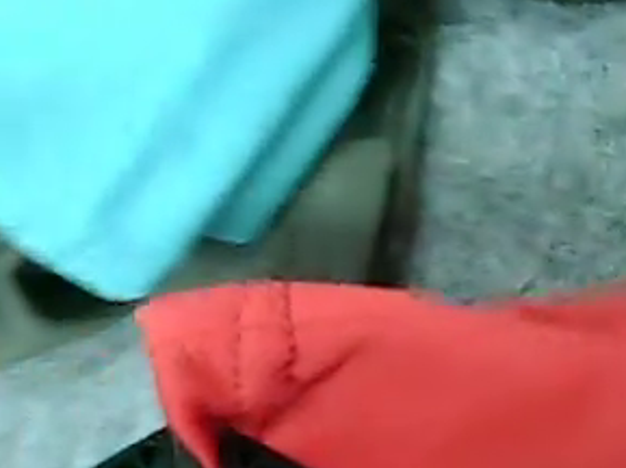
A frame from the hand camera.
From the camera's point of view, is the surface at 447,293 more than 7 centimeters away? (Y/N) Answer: Y
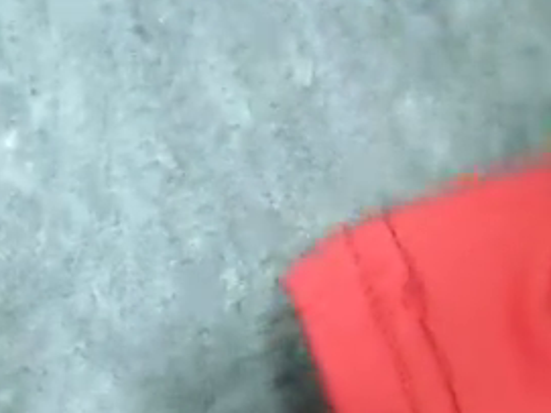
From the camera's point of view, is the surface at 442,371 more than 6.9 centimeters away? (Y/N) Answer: Y
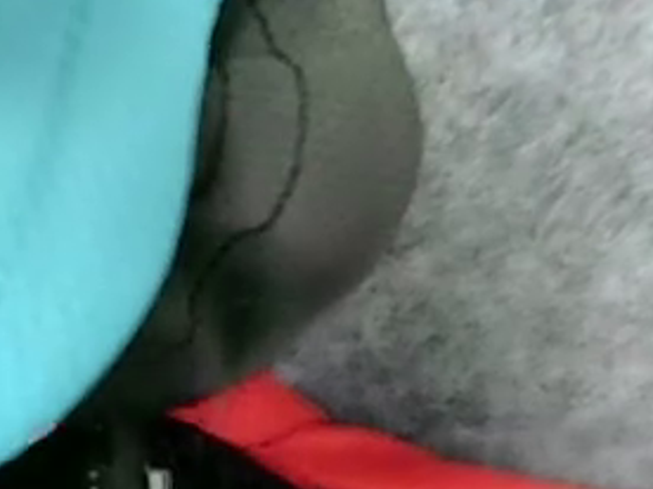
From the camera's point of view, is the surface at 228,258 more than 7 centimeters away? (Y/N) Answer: Y
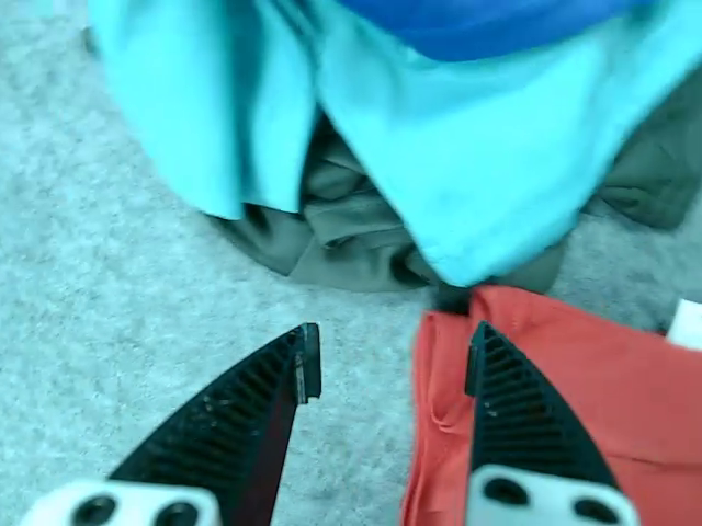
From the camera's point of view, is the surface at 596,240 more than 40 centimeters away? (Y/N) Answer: N
